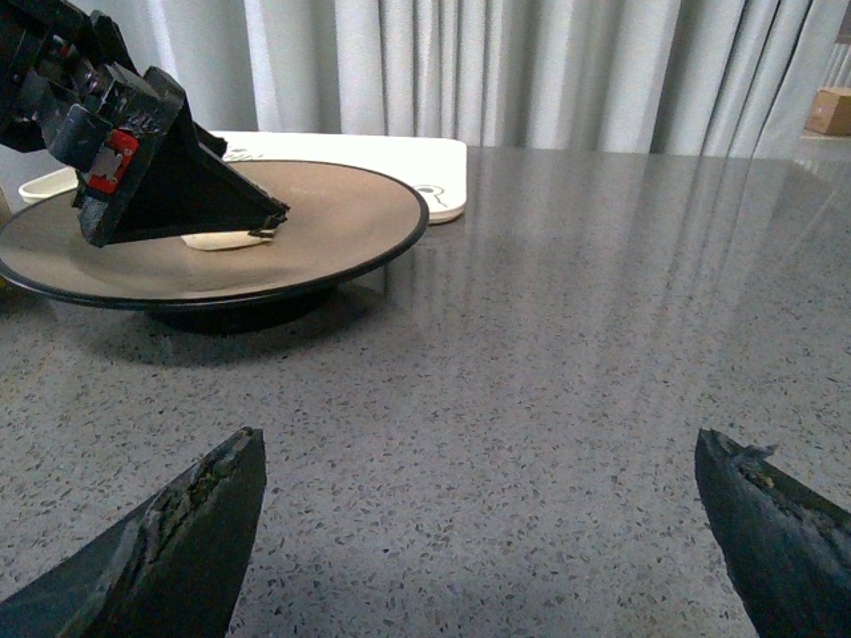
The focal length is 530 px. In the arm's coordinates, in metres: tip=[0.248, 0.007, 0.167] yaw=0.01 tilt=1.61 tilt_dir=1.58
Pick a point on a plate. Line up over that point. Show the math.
Plate: at (355, 218)
Where the gripper would land: below the image
Offset right in the image: about -0.054 m
Offset up in the image: about 0.246 m
Image right, in the arm's axes = (cos(yaw), sin(yaw)) = (cos(0.01), sin(0.01)) = (1.000, 0.010)
Image up, in the arm's axes = (-sin(yaw), cos(yaw)) = (-0.010, 1.000)
Move = offset right * image right + offset up * image up = -0.054 * (1.000, 0.010) + 0.246 * (-0.010, 1.000) = (-0.056, 0.245) m
Target = tip + move = (0.248, 0.007) + (-0.056, 0.245) = (0.192, 0.252) m
Length of the move = sqrt((-0.056)^2 + 0.245^2) = 0.251 m
Lined up already (within 0.02 m)? 0.251 >= 0.02, so no
